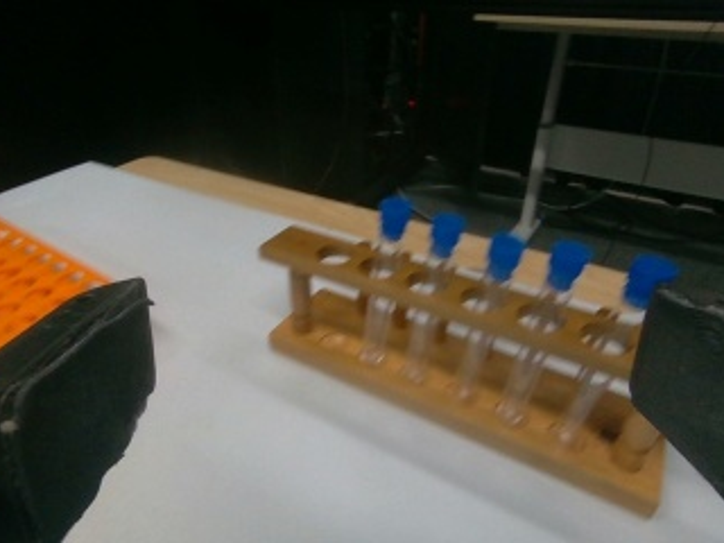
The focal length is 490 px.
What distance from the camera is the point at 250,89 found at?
5.251 feet

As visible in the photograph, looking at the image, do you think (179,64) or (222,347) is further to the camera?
(179,64)

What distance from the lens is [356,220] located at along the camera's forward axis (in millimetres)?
565

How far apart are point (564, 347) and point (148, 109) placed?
5.183ft

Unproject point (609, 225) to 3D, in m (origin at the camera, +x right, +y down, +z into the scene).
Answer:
(0.913, -0.171, 1.850)

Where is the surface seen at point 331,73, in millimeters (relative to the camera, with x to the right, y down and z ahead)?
(-96, -618, 1528)

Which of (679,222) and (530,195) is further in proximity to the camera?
(679,222)

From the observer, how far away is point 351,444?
0.28 meters

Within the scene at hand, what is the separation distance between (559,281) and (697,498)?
0.14 metres

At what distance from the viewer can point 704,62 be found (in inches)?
61.74

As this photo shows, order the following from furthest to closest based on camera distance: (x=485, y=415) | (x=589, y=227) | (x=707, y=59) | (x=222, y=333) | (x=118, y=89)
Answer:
(x=589, y=227)
(x=707, y=59)
(x=118, y=89)
(x=222, y=333)
(x=485, y=415)

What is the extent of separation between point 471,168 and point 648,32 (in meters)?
0.79

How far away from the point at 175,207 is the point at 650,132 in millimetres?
1736

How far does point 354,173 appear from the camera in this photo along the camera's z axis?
69.20 inches

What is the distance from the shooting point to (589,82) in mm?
1742

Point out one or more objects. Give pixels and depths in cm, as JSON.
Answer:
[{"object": "wooden rack", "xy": [462, 383], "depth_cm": 29.3}]

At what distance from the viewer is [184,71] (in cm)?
159.4

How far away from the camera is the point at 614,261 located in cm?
164.2
